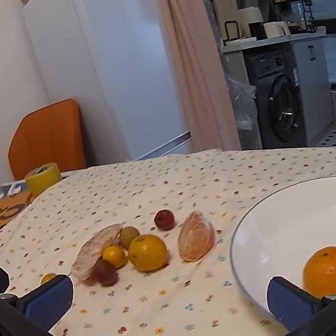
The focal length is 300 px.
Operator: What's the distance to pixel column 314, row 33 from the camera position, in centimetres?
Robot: 205
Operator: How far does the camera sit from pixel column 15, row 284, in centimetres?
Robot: 33
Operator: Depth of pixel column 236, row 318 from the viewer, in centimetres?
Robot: 21
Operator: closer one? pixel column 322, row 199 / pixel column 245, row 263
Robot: pixel column 245, row 263
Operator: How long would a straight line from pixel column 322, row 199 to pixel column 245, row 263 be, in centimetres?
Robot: 12
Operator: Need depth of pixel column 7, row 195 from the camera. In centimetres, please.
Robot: 72
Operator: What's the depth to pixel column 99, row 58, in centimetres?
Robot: 102
